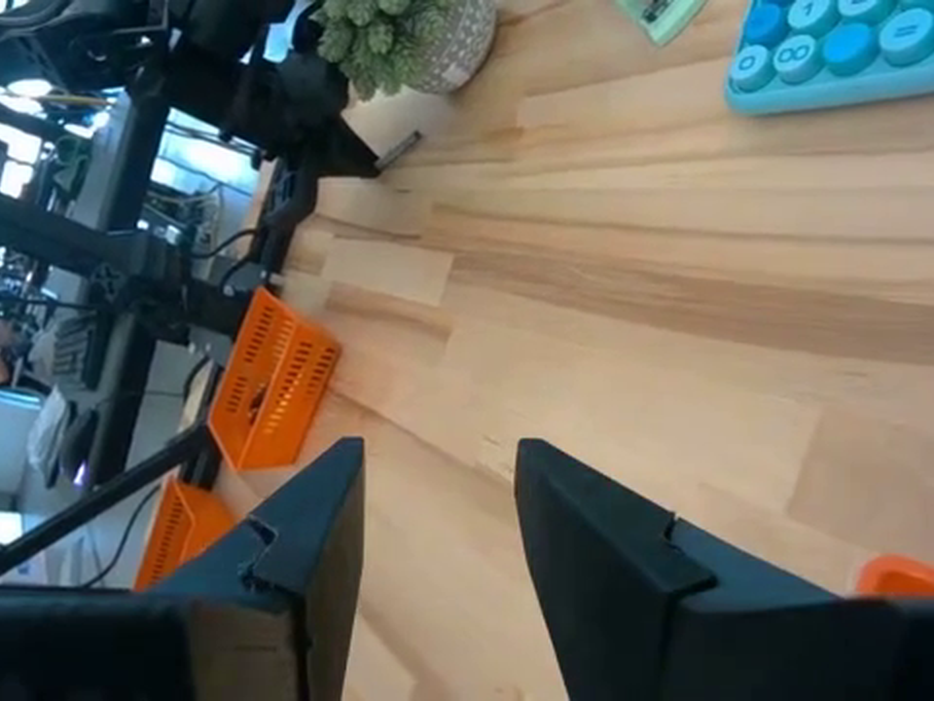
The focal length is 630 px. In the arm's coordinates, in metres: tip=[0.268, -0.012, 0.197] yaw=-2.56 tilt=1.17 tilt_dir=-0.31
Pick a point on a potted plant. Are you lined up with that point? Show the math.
Potted plant: at (399, 41)
Spot straight below the gripper: (915, 558)
Gap right in the image ≈ -0.172 m
Gap up in the image ≈ 0.369 m
Image right, in the arm's axes = (cos(yaw), sin(yaw)) = (cos(-2.56), sin(-2.56)) = (-0.836, -0.549)
Image up, in the arm's axes = (-sin(yaw), cos(yaw)) = (0.549, -0.836)
Move = gap right · image right + gap up · image up = -0.172 · (-0.836, -0.549) + 0.369 · (0.549, -0.836) = (0.346, -0.214) m
Goal = tip + move = (0.268, -0.012) + (0.346, -0.214) = (0.614, -0.226) m
Distance to move = √(0.346² + (-0.214)²) = 0.407 m
Lined up (within 0.02 m)? 0.407 ≥ 0.02, so no
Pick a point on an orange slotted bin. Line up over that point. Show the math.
Orange slotted bin: at (283, 361)
Spot straight below the gripper: (915, 558)
Gap right in the image ≈ -0.379 m
Gap up in the image ≈ 0.199 m
Image right, in the arm's axes = (cos(yaw), sin(yaw)) = (cos(-2.56), sin(-2.56)) = (-0.836, -0.549)
Image up, in the arm's axes = (-sin(yaw), cos(yaw)) = (0.549, -0.836)
Move = gap right · image right + gap up · image up = -0.379 · (-0.836, -0.549) + 0.199 · (0.549, -0.836) = (0.426, 0.042) m
Goal = tip + move = (0.268, -0.012) + (0.426, 0.042) = (0.694, 0.030) m
Distance to move = √(0.426² + 0.042²) = 0.428 m
Lined up already (within 0.02 m)? 0.428 ≥ 0.02, so no
